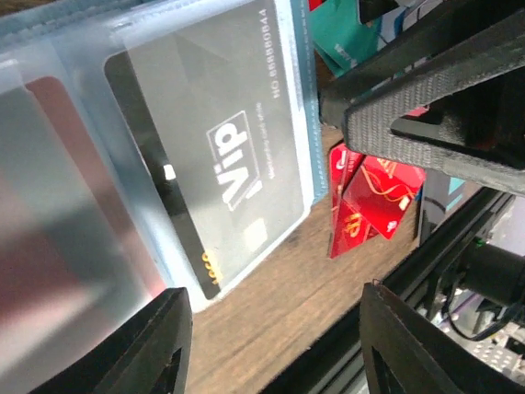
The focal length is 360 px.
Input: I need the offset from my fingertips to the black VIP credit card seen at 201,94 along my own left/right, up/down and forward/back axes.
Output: Left: 2.0 cm, then up: 5.1 cm, then forward: 2.5 cm
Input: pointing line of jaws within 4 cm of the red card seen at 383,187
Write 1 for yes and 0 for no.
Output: 0
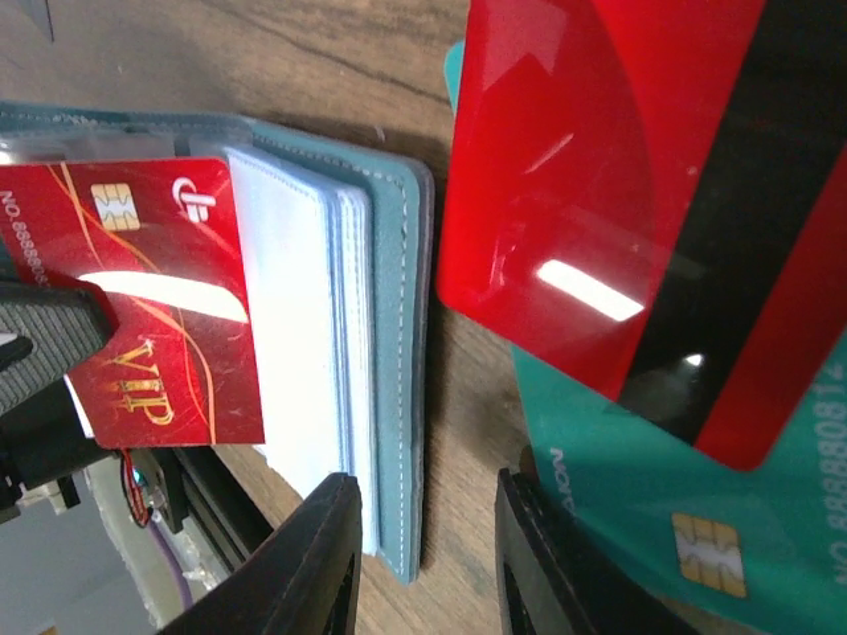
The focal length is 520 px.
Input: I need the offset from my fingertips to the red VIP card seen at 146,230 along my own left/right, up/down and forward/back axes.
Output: Left: 6.8 cm, then up: 3.8 cm, then forward: 4.7 cm
